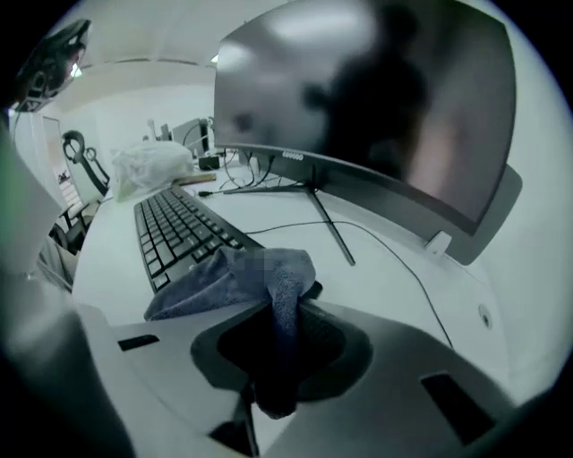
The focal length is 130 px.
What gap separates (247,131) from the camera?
25.8cm

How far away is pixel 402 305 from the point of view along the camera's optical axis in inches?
5.05

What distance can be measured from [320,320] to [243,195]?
12.23 inches

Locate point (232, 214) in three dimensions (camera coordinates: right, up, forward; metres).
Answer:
(-0.107, 0.032, 0.253)

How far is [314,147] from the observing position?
192mm

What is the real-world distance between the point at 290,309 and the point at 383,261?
0.177 metres

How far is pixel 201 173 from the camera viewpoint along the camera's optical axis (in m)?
0.450

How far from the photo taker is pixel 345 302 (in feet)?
0.447

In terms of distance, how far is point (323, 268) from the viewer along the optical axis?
0.563 ft

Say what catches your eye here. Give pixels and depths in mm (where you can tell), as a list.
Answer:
- keyboard (175, 228): 172 mm
- cloth (227, 279)
- monitor stand (328, 218): 238 mm

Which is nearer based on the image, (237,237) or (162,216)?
(237,237)

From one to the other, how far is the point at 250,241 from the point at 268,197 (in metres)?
0.177

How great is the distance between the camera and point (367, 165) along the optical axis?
159 millimetres

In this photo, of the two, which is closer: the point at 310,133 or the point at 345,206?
the point at 310,133

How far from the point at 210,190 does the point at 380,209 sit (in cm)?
43.7

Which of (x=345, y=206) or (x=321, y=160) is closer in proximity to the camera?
(x=321, y=160)

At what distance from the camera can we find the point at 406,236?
23.5 cm

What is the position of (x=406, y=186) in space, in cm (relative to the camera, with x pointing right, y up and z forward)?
(15.6, 5.8, 13.8)
